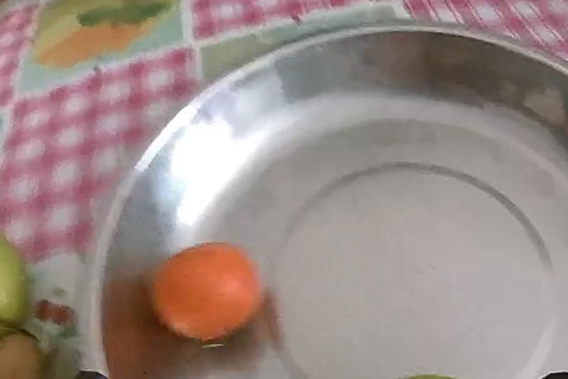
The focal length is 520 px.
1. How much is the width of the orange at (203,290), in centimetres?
3.8 centimetres
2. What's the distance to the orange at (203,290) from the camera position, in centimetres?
16.6 centimetres
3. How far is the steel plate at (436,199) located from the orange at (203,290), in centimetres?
10.5 centimetres
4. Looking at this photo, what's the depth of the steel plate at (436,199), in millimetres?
213 millimetres
